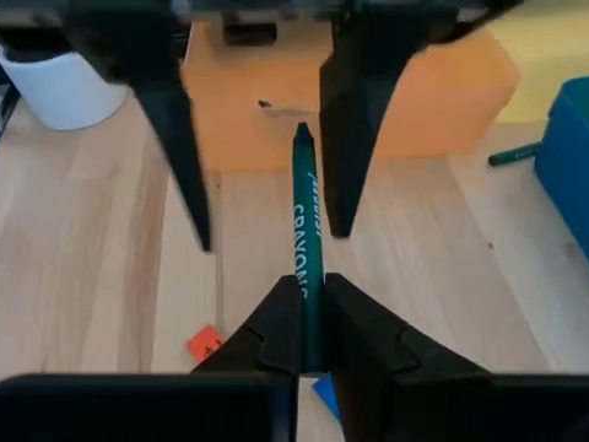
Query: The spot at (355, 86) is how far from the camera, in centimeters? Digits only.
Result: 12.9
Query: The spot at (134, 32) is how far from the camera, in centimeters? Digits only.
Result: 10.6
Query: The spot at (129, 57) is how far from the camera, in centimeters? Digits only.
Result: 11.0
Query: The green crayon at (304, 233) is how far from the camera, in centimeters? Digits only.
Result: 11.4
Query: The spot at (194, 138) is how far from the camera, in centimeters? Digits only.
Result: 12.3
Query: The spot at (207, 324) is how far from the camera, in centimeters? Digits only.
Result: 25.4
